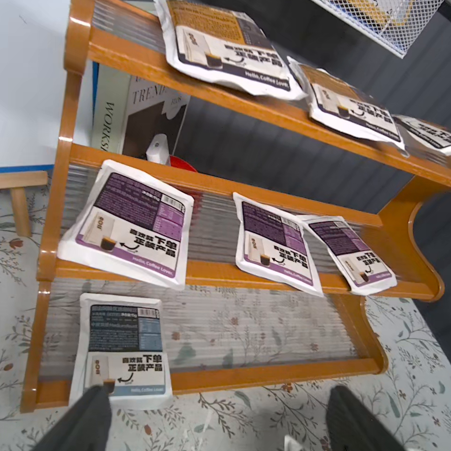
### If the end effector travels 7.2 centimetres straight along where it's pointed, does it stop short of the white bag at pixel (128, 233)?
yes

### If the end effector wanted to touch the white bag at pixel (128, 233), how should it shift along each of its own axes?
7.3 centimetres left, 3.7 centimetres down, 16.6 centimetres forward

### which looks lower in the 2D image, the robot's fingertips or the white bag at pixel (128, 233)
the robot's fingertips

